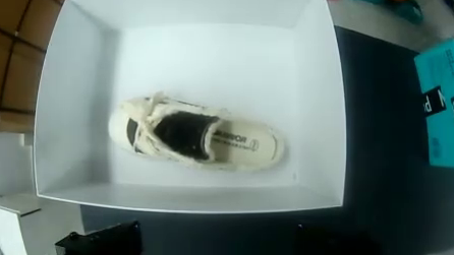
Width of the shoe please. roughly 2.9 inches
